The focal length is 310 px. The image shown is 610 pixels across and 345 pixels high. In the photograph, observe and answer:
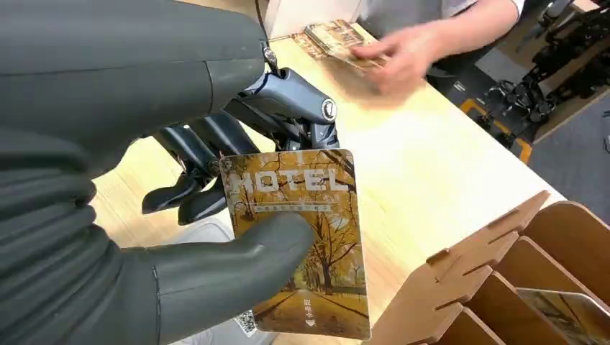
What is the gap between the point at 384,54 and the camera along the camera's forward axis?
1.226 ft

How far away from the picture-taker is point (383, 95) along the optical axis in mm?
406

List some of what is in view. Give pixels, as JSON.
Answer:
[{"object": "card", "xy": [337, 248]}]
